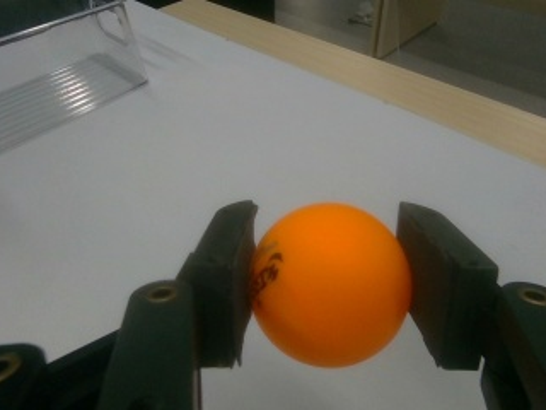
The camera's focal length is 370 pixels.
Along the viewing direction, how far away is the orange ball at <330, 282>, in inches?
around 2.9 inches
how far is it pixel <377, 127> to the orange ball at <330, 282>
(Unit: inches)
around 9.5 inches
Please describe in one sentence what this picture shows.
A gripper with dark jaws holds an orange ball above a pale surface, with a clear plastic object in the upper left corner.
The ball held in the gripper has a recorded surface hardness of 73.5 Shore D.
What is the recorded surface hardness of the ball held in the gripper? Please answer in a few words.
73.5 Shore D
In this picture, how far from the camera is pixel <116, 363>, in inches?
around 2.1 inches
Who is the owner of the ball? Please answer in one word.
Unknown
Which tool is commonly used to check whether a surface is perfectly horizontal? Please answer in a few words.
A spirit level
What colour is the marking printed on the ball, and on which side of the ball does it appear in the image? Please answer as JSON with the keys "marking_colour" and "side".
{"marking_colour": "black", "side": "left"}
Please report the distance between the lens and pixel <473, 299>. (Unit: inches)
around 2.7 inches
